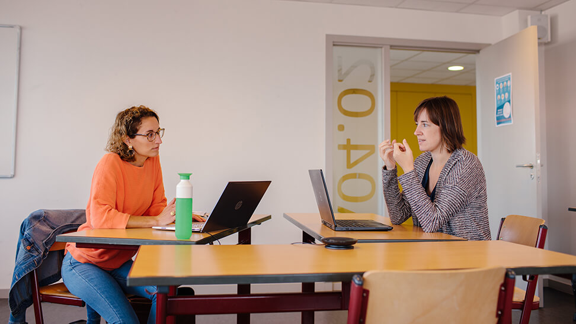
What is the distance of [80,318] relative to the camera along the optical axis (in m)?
2.90

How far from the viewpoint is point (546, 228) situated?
1.73 m

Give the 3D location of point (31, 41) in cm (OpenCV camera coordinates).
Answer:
(-208, -98, 346)

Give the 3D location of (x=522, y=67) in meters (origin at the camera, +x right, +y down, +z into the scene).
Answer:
(1.94, -0.79, 3.53)

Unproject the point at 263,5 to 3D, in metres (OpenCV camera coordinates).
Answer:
(-0.22, -1.39, 3.78)

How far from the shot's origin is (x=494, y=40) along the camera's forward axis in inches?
164

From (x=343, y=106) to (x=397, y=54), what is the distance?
1826 millimetres

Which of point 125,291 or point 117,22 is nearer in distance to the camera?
point 125,291

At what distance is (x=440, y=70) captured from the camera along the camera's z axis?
250 inches

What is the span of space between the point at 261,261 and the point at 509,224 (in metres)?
1.47

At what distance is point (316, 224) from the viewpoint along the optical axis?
2100 mm

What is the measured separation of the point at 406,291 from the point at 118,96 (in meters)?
3.23

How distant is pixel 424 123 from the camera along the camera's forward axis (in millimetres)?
2195

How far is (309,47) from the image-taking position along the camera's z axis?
12.6ft

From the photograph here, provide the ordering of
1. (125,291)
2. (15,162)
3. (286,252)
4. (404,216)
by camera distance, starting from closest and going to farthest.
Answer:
(286,252), (125,291), (404,216), (15,162)

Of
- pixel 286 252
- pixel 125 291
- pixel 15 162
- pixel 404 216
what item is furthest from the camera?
pixel 15 162

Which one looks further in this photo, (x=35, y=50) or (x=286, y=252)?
(x=35, y=50)

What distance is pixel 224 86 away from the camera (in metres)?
3.71

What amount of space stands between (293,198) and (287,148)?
0.45 meters

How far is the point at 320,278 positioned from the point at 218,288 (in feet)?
8.91

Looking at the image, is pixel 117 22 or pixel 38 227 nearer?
pixel 38 227

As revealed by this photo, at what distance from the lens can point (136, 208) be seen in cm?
210

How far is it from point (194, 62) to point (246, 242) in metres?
1.88
